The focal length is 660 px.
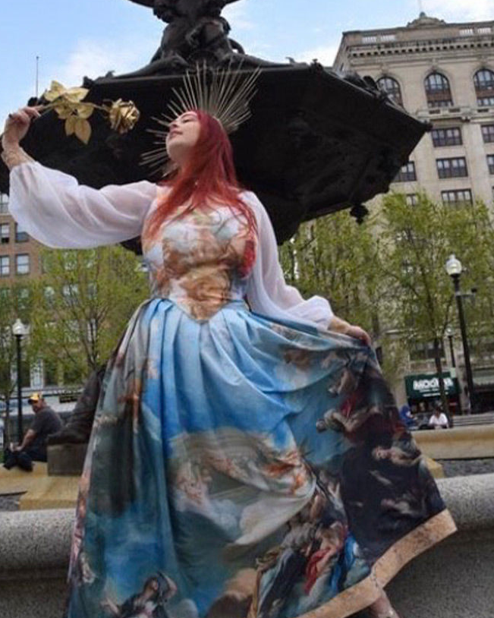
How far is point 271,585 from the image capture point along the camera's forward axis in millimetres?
2208

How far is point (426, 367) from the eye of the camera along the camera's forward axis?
157ft

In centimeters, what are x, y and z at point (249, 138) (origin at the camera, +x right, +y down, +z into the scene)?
(1, -117, 456)

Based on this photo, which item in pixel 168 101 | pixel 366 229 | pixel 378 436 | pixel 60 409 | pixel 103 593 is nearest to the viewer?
pixel 103 593

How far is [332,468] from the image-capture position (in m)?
2.46

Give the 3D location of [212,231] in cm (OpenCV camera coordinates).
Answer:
(-14, -32, 275)

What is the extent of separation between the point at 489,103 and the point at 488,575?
201ft

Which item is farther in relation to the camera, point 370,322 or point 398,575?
point 370,322

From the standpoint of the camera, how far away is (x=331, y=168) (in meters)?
5.10

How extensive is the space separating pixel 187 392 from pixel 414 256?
108 ft

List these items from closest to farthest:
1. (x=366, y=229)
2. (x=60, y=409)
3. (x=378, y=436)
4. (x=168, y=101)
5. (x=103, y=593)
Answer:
1. (x=103, y=593)
2. (x=378, y=436)
3. (x=168, y=101)
4. (x=366, y=229)
5. (x=60, y=409)

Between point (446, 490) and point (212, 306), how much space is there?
1.18m

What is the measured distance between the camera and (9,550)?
2.38 m

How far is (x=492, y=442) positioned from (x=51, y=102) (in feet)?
19.5

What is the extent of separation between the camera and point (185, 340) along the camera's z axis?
247cm

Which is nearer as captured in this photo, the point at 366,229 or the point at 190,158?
the point at 190,158

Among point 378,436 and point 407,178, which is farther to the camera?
point 407,178

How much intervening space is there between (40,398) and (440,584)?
8.26 m

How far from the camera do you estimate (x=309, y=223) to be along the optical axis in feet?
95.9

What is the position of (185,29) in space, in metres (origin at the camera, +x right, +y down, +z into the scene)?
(-0.43, -1.96, 4.67)

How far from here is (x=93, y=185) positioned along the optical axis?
516 centimetres

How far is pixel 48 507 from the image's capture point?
132 inches

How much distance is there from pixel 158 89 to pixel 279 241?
2397mm
